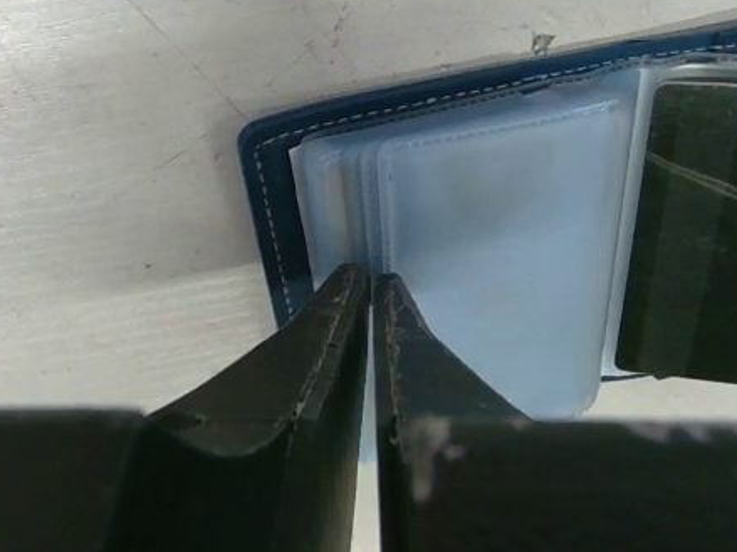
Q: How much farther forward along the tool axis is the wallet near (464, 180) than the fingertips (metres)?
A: 0.014 m
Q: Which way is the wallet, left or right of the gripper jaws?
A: right
